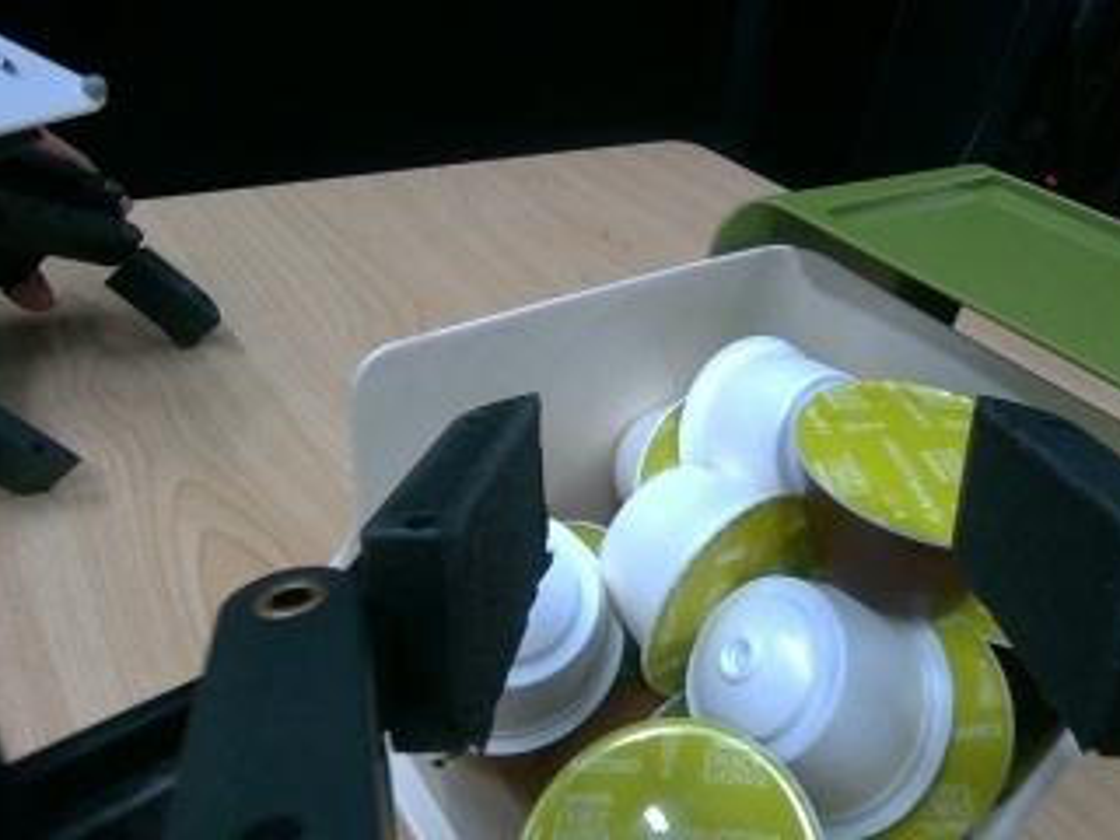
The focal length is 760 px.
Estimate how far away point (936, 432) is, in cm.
15.1
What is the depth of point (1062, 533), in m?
0.077
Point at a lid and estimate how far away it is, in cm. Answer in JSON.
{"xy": [677, 778], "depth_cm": 12.9}
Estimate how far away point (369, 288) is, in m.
0.386
